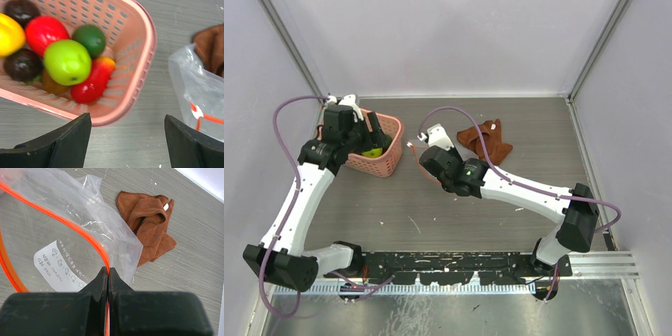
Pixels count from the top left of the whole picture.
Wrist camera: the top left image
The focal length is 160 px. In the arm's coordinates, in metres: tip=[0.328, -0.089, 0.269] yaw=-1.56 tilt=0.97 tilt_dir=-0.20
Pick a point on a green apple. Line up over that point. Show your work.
Green apple: at (67, 61)
Spot straight below the gripper: (111, 113)
Error right in the picture ≈ -0.063 m
Error up in the picture ≈ 0.083 m
Picture right, in the arm's axes = (cos(yaw), sin(yaw)) = (cos(-1.56), sin(-1.56)) = (0.011, -1.000)
Picture up, in the arm's axes = (-sin(yaw), cos(yaw)) = (1.000, 0.011)
Move = error right × picture right + error up × picture up = -0.063 × (0.011, -1.000) + 0.083 × (1.000, 0.011) = (0.082, 0.064) m
Goal = tip + move = (0.328, -0.089) + (0.082, 0.064) = (0.410, -0.025) m
Length of the move = √(0.082² + 0.064²) = 0.104 m
Lined up before moving (within 0.02 m)? 0.104 ≥ 0.02, so no
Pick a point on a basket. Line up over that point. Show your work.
Basket: at (138, 65)
Spot straight below the gripper: (111, 113)
Error right in the picture ≈ 0.038 m
Error up in the picture ≈ 0.071 m
Picture right, in the arm's axes = (cos(yaw), sin(yaw)) = (cos(-1.56), sin(-1.56)) = (0.011, -1.000)
Picture up, in the arm's axes = (-sin(yaw), cos(yaw)) = (1.000, 0.011)
Move = error right × picture right + error up × picture up = 0.038 × (0.011, -1.000) + 0.071 × (1.000, 0.011) = (0.071, -0.037) m
Goal = tip + move = (0.328, -0.089) + (0.071, -0.037) = (0.399, -0.126) m
Length of the move = √(0.071² + (-0.037)²) = 0.080 m
Lined up before moving (within 0.02 m)? 0.080 ≥ 0.02, so no
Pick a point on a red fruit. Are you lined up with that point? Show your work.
Red fruit: at (46, 30)
Spot straight below the gripper: (111, 113)
Error right in the picture ≈ -0.104 m
Error up in the picture ≈ 0.146 m
Picture right, in the arm's axes = (cos(yaw), sin(yaw)) = (cos(-1.56), sin(-1.56)) = (0.011, -1.000)
Picture up, in the arm's axes = (-sin(yaw), cos(yaw)) = (1.000, 0.011)
Move = error right × picture right + error up × picture up = -0.104 × (0.011, -1.000) + 0.146 × (1.000, 0.011) = (0.145, 0.106) m
Goal = tip + move = (0.328, -0.089) + (0.145, 0.106) = (0.473, 0.017) m
Length of the move = √(0.145² + 0.106²) = 0.180 m
Lined up (within 0.02 m)? 0.180 ≥ 0.02, so no
